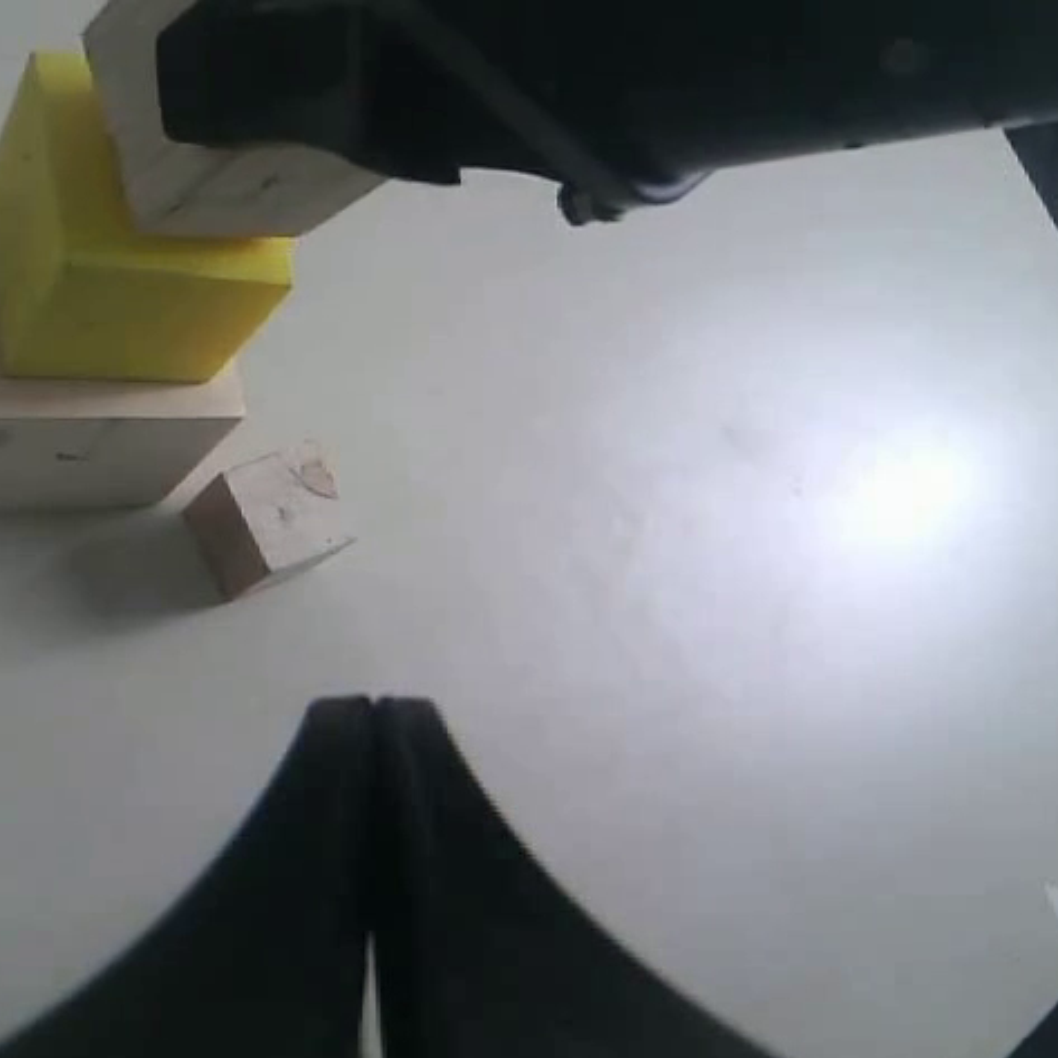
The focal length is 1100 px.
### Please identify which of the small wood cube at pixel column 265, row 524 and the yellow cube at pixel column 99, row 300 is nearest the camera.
the yellow cube

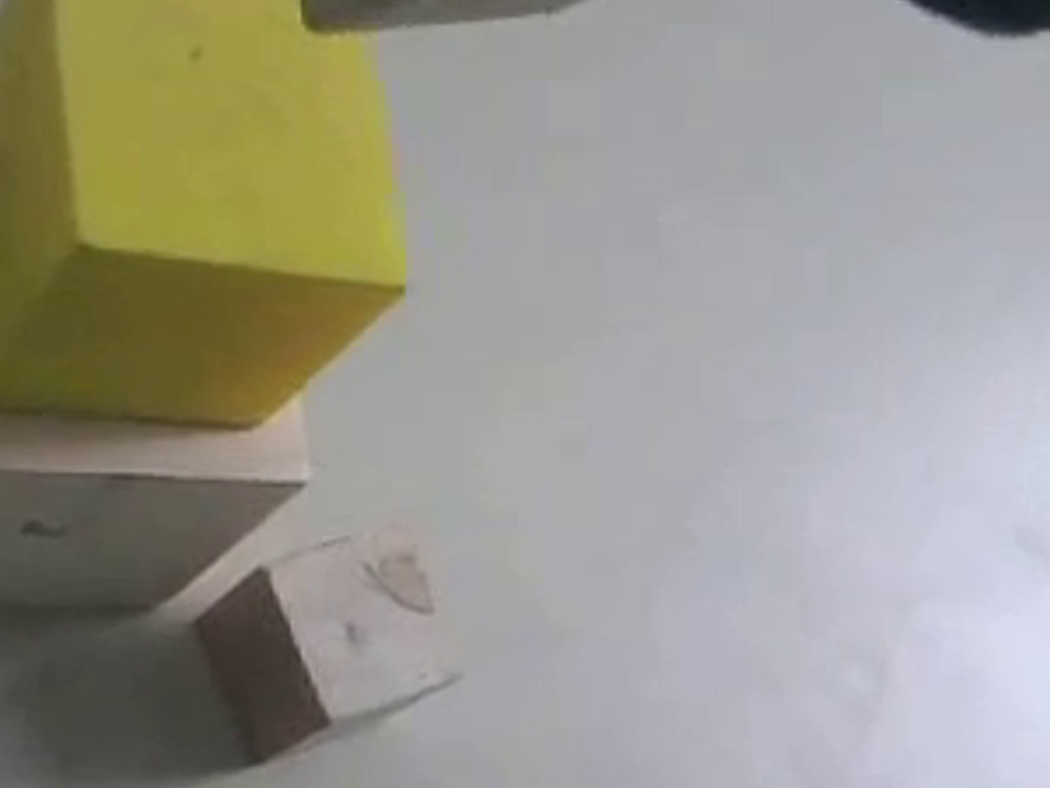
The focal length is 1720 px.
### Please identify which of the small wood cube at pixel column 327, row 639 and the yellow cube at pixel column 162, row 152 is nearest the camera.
the yellow cube

